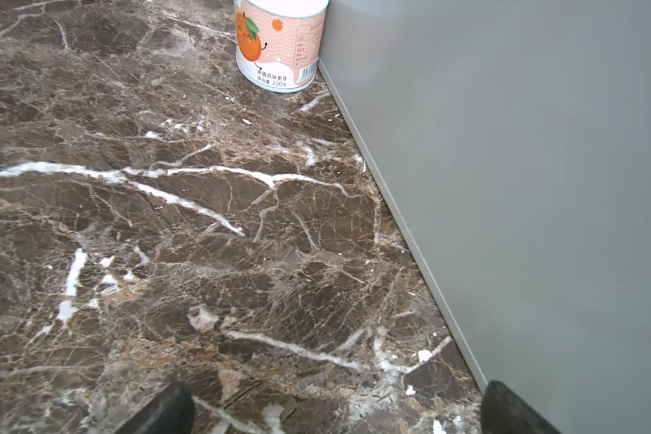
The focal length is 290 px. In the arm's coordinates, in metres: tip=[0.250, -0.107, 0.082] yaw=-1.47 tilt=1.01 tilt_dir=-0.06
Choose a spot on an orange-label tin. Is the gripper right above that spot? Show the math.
Orange-label tin: at (279, 34)
Spot straight below the gripper: (297, 409)
Offset right in the image ~ -0.034 m
Offset up in the image ~ 0.236 m
Image right, in the arm's axes = (cos(yaw), sin(yaw)) = (cos(-1.47), sin(-1.47)) = (0.101, -0.995)
Image up, in the arm's axes = (-sin(yaw), cos(yaw)) = (0.995, 0.101)
Move = offset right * image right + offset up * image up = -0.034 * (0.101, -0.995) + 0.236 * (0.995, 0.101) = (0.231, 0.058) m
New position = tip + move = (0.250, -0.107) + (0.231, 0.058) = (0.481, -0.049) m
Length of the move = sqrt(0.231**2 + 0.058**2) = 0.238 m
Lined up (within 0.02 m)? 0.238 >= 0.02, so no
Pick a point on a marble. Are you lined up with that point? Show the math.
Marble: at (104, 201)
Spot straight below the gripper: (297, 409)
Offset right in the image ~ -0.129 m
Offset up in the image ~ 0.108 m
Image right, in the arm's axes = (cos(yaw), sin(yaw)) = (cos(-1.47), sin(-1.47)) = (0.101, -0.995)
Image up, in the arm's axes = (-sin(yaw), cos(yaw)) = (0.995, 0.101)
Move = offset right * image right + offset up * image up = -0.129 * (0.101, -0.995) + 0.108 * (0.995, 0.101) = (0.094, 0.139) m
New position = tip + move = (0.250, -0.107) + (0.094, 0.139) = (0.344, 0.032) m
Length of the move = sqrt(0.094**2 + 0.139**2) = 0.168 m
Lined up (within 0.02 m)? 0.168 >= 0.02, so no
